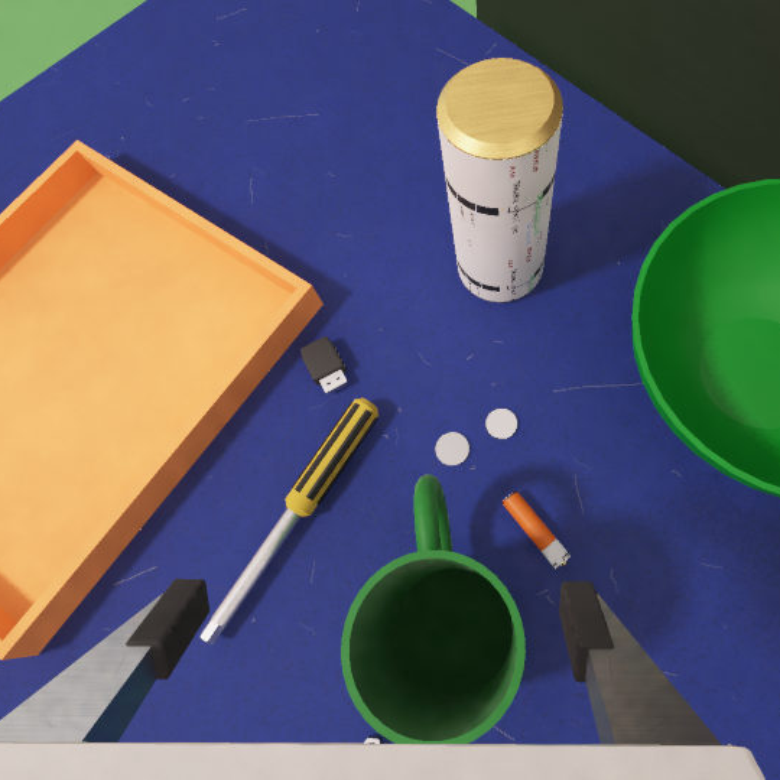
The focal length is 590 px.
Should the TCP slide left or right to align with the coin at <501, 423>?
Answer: Right.
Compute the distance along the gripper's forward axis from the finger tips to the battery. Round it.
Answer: 0.16 m.
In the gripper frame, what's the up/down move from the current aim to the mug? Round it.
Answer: Down 0.13 m.
